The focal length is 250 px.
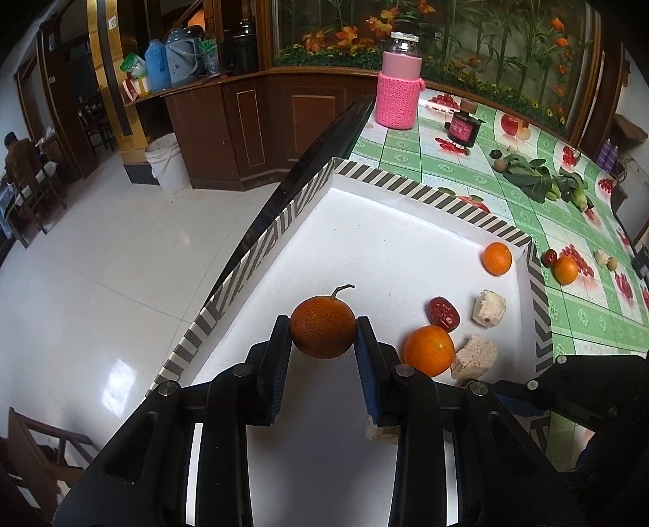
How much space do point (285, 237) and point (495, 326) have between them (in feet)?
0.618

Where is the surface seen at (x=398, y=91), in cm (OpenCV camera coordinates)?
(13.0, -29.4, 33.3)

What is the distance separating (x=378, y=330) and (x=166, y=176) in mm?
1808

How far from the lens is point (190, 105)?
1.027 m

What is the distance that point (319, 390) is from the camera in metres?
0.136

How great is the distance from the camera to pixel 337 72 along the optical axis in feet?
3.069

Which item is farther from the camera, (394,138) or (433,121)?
(433,121)

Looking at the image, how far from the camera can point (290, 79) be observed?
1.016 meters

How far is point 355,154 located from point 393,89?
0.544ft

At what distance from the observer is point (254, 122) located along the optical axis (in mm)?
1205

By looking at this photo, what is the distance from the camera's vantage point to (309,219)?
0.222 m

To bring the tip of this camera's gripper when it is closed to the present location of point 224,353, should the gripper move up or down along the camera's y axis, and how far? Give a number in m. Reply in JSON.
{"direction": "down", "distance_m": 0.022}

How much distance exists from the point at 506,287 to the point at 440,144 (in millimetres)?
300

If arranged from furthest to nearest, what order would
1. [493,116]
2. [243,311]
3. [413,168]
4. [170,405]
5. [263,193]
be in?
[263,193]
[493,116]
[413,168]
[243,311]
[170,405]

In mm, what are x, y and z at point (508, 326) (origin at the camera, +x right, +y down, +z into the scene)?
(159, 53, 165)

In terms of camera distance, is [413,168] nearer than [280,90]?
Yes

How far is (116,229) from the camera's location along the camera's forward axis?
131.4 centimetres

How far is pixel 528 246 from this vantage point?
0.190m

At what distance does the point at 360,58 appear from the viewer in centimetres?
90.1

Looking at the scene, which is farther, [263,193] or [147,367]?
[263,193]

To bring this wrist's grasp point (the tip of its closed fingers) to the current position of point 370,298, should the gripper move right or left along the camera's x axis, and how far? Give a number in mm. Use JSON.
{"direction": "right", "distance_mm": 36}

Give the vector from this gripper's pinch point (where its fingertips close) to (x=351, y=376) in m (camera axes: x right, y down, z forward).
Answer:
(0.019, 0.034, 0.012)

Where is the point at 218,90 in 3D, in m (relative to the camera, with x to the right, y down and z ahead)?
(-0.521, -0.880, 0.954)

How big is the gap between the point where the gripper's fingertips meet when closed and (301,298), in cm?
4.6

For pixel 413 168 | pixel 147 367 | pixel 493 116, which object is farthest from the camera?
pixel 147 367

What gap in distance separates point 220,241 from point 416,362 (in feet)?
4.140
